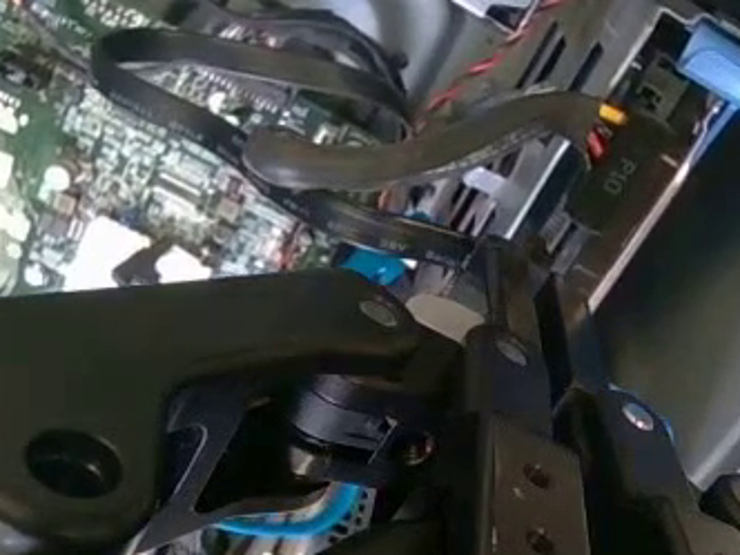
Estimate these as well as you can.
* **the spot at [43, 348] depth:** 84 millimetres
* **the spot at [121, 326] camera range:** 91 millimetres
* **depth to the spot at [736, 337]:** 211 millimetres
